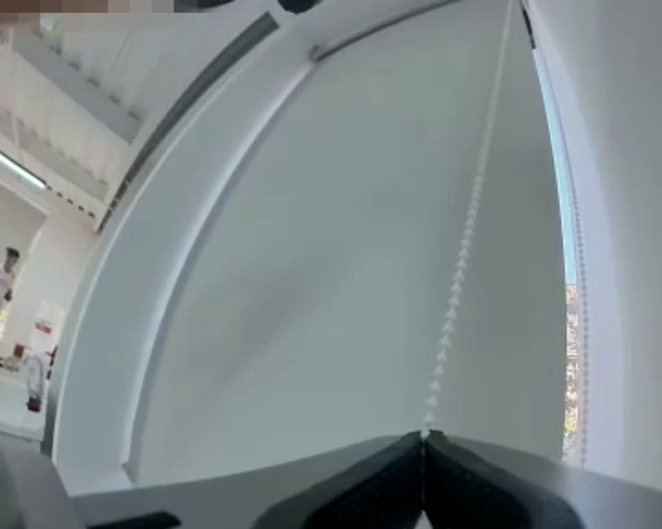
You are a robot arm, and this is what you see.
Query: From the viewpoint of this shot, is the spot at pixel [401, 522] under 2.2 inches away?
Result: Nope
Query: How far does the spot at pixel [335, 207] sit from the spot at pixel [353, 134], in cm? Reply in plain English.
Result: Measured point to point, the spot at pixel [353, 134] and the spot at pixel [335, 207] are 16.3 centimetres apart.
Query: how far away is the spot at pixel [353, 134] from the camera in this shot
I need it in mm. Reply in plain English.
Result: From the lens, the spot at pixel [353, 134] is about 446 millimetres away.
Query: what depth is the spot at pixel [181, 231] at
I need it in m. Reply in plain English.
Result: The range from the camera to the spot at pixel [181, 231] is 0.685 metres.
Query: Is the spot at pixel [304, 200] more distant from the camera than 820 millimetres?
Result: Nope
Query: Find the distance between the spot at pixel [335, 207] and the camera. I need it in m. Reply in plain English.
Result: From the lens, the spot at pixel [335, 207] is about 0.367 metres away.
